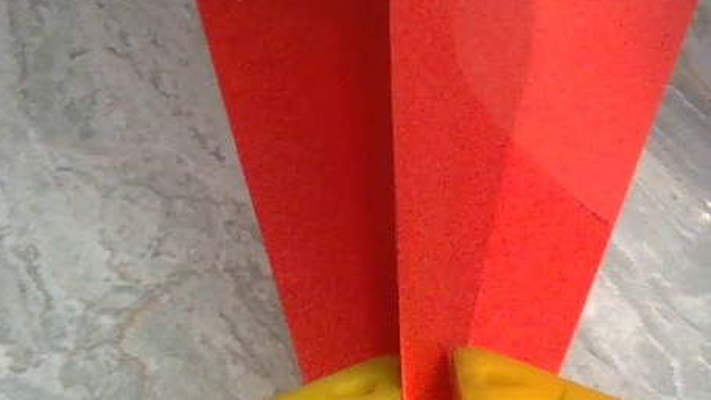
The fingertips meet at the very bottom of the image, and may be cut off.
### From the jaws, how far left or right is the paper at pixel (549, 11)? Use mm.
Right 25 mm.

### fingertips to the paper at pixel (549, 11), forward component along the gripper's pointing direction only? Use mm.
Approximately 61 mm.

